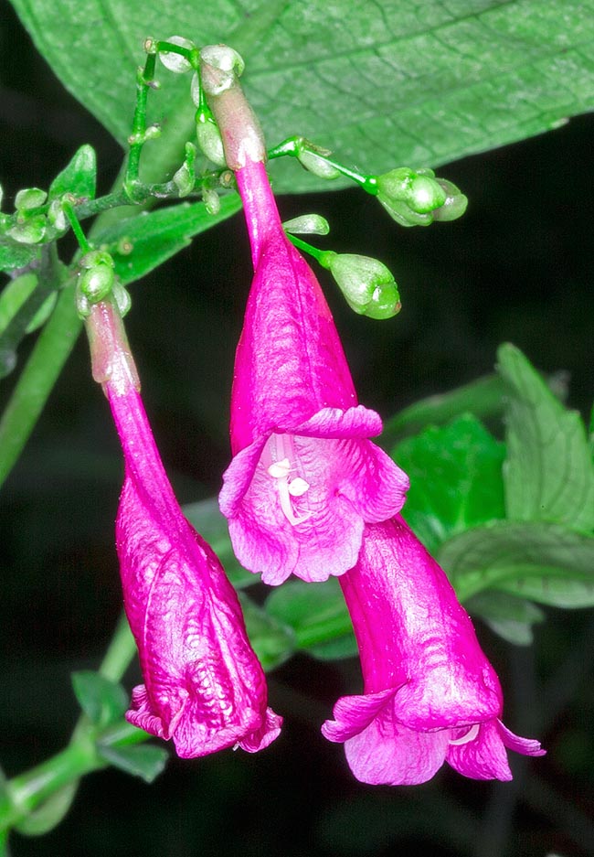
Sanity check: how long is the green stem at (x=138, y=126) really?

1.3 centimeters

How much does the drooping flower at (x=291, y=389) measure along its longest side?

4.6 centimeters

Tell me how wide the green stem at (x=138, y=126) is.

0.1 centimeters

